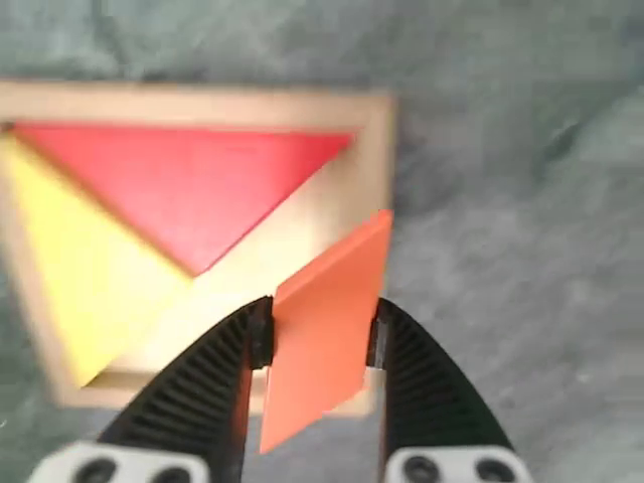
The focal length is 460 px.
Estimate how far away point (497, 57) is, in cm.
12.8
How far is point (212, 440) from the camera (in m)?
0.079
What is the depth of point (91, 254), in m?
0.148
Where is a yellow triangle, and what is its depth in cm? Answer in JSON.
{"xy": [70, 253], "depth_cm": 14.9}
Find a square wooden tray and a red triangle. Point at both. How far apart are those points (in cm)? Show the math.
Square wooden tray: at (202, 101), depth ≈ 12.7 cm
Red triangle: at (182, 181), depth ≈ 13.7 cm
Gap in the image plane ≈ 2.3 cm
Depth gap = 13.7 − 12.7 = 1.0 cm
Total distance = √(gap in the image plane² + depth gap²) = √(2.3² + 1.0²) = 2.5 cm
